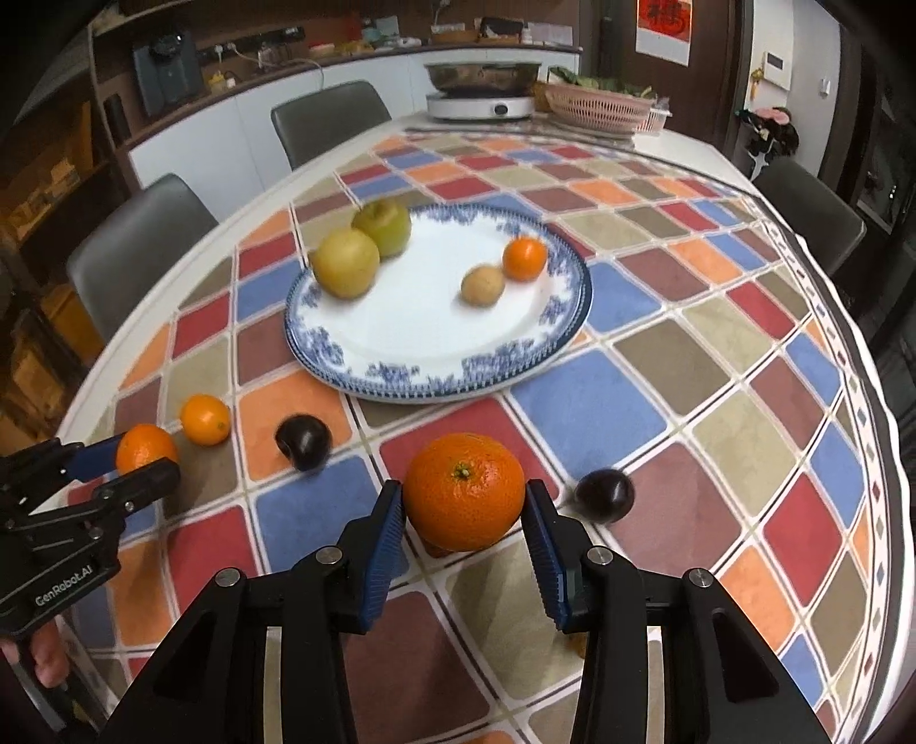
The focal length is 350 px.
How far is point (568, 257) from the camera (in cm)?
24.1
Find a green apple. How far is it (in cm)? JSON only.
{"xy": [383, 220], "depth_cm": 23.7}
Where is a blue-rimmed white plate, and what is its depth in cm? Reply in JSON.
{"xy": [408, 342], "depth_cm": 21.3}
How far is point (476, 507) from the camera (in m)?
0.104
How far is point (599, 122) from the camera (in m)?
0.491
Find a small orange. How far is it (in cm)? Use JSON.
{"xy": [462, 484], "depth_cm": 10.5}
